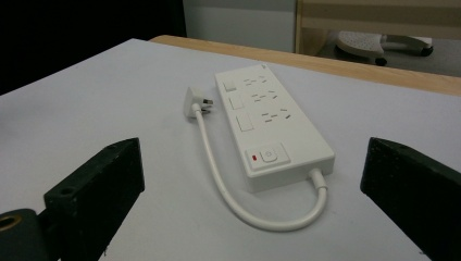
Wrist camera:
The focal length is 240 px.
I'm about to grab the power strip at [284, 149]. How wide is it?
[a] 0.042 m
[b] 0.085 m

[b] 0.085 m

Checking: how far is the plug at [194, 95] from the power strip at [284, 149]?
[a] 0.142 m
[b] 0.068 m

[a] 0.142 m

